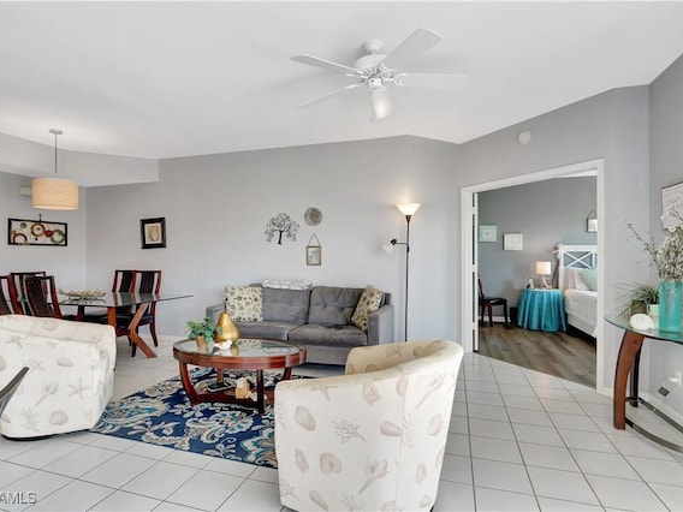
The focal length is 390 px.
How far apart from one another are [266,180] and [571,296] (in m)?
4.87

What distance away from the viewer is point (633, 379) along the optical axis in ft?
10.3

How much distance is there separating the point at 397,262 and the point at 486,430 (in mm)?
2319

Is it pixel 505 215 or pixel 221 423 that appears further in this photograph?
pixel 505 215

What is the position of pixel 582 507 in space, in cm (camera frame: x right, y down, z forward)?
(118, 123, 191)

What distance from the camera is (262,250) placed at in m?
5.23

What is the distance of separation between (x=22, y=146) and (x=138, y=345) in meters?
2.80

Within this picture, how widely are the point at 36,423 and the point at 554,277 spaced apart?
7147 mm

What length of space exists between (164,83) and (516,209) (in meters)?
6.04

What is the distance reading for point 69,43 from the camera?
2613mm

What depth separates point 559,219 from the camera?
6.84 m

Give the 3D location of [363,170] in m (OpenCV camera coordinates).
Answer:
(0.28, -1.08, 4.86)

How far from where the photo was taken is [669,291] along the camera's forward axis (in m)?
2.58

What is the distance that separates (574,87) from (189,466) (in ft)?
13.4

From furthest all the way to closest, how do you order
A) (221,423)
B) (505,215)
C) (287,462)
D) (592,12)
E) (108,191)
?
(505,215)
(108,191)
(221,423)
(592,12)
(287,462)

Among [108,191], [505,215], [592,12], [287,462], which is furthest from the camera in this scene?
[505,215]

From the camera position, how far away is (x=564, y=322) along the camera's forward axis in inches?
244

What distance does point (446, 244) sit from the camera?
475 cm

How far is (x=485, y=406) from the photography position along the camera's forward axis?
10.5 ft

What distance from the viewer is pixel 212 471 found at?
86.9 inches

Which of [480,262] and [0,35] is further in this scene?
[480,262]

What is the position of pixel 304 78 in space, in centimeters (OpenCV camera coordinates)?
(-30, -144, 314)

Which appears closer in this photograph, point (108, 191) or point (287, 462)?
point (287, 462)
